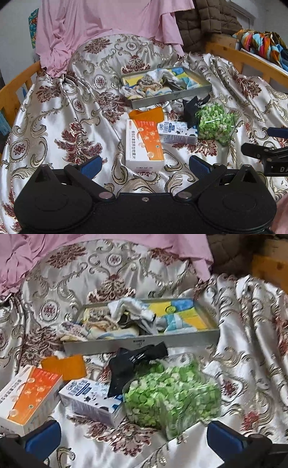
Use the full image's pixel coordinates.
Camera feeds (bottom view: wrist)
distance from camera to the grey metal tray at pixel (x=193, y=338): 47.5 cm.
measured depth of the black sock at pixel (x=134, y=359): 33.8 cm.
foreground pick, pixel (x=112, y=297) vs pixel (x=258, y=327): Pixel (x=258, y=327).
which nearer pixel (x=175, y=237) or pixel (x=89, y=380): Pixel (x=89, y=380).
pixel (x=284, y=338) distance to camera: 36.9 cm.
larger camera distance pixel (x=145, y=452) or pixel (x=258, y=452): Pixel (x=145, y=452).
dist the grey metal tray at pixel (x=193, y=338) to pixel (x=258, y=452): 41.1 cm.
